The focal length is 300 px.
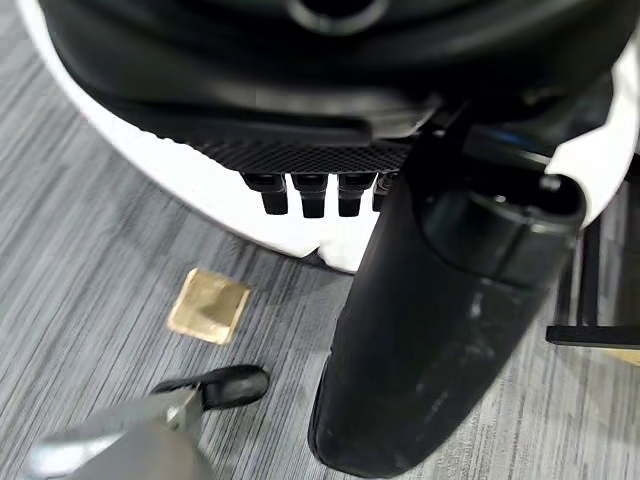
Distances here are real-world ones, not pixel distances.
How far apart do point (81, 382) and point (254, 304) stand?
322 millimetres

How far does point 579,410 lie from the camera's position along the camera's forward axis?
76.6 cm

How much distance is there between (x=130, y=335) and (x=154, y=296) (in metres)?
0.08

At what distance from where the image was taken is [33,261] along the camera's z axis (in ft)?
1.81

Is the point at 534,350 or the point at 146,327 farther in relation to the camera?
the point at 534,350

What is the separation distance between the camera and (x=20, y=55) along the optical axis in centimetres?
62.9

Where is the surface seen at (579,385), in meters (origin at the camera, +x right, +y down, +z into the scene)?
(0.625, 0.338, 0.783)

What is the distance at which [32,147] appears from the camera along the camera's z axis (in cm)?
59.6

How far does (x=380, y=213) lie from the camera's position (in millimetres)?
65

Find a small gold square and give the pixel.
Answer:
[208,305]

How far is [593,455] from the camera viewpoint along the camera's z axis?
74.9cm

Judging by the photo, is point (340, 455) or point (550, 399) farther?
point (550, 399)

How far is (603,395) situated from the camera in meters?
0.80

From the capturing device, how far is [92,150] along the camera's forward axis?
2.039 feet

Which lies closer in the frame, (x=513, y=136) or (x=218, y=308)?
(x=513, y=136)

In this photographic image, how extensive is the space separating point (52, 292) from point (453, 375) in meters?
0.73

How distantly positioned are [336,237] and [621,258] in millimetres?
1088

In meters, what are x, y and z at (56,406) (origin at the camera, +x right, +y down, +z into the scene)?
(-0.488, 0.263, 0.516)
